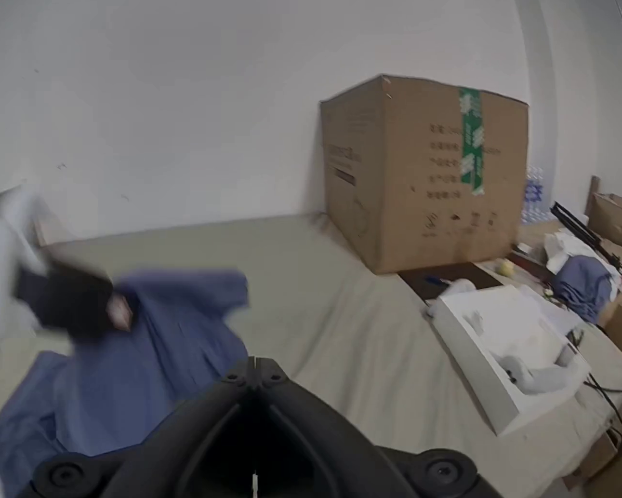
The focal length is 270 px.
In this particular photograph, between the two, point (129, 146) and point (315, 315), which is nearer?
point (315, 315)

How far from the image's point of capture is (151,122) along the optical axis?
3.143ft

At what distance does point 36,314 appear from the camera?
0.10m

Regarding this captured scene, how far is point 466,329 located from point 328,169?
866mm

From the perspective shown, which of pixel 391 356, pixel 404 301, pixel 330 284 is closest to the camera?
pixel 391 356

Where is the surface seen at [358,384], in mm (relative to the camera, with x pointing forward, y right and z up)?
(394, 81, -208)

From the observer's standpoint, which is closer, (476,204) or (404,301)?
(404,301)

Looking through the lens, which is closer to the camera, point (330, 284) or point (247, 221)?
point (330, 284)

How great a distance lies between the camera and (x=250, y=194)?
1.18 metres

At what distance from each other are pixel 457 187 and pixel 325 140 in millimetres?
631

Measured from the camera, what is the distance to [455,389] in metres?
0.37

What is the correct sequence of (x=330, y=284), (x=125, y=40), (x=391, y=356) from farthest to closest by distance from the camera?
(x=125, y=40) > (x=330, y=284) > (x=391, y=356)

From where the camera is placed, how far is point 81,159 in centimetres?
92.4

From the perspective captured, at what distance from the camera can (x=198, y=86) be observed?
37.44 inches

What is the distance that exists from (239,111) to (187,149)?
0.28 meters

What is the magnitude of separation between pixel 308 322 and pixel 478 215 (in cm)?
57.4

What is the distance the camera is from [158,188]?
1.07 m

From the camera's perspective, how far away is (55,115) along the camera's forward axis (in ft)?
2.62

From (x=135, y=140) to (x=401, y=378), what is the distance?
1.27 m

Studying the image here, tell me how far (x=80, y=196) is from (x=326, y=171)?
118.9cm

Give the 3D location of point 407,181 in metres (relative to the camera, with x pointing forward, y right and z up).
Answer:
(0.636, 0.238, 0.159)

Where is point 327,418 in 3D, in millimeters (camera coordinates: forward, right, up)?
(70, 7, -48)

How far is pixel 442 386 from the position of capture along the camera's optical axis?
38.1 cm
